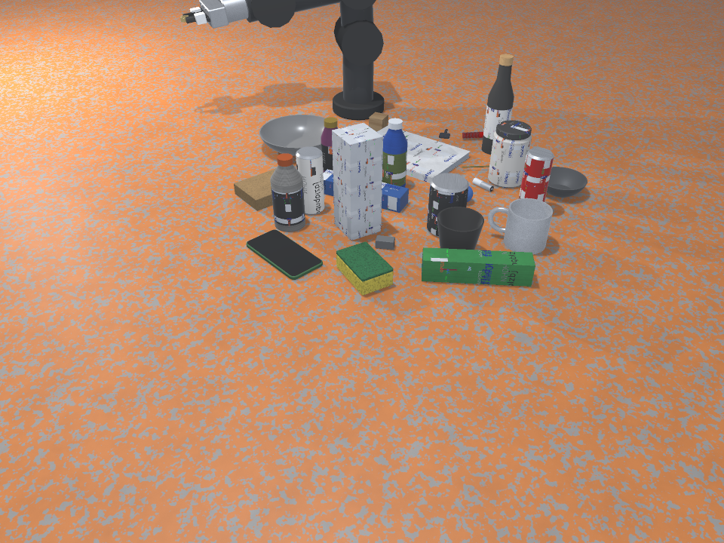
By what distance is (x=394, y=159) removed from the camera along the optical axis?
4.360 ft

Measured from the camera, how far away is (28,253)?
3.910 feet

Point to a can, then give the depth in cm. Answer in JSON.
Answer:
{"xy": [311, 178], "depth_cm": 124.9}

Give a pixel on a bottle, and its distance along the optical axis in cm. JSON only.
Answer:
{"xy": [287, 195], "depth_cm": 120.2}

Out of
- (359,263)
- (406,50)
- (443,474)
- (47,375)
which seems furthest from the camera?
(406,50)

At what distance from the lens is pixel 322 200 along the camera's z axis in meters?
1.296

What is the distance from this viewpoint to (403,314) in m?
1.052

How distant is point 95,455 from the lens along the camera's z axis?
2.710ft

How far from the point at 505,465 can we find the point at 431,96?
1268mm

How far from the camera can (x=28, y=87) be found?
1878 mm

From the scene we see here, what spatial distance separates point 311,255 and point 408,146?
1.615 feet

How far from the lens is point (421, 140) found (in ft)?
5.097

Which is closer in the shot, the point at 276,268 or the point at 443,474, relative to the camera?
the point at 443,474

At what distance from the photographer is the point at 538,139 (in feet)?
5.232

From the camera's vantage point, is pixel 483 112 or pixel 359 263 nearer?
pixel 359 263

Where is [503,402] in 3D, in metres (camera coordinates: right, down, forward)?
(0.204, 0.189, 0.899)

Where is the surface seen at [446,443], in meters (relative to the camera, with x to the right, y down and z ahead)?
(0.115, 0.232, 0.842)

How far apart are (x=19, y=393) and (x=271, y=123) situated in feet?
2.977

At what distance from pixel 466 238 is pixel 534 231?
0.453ft
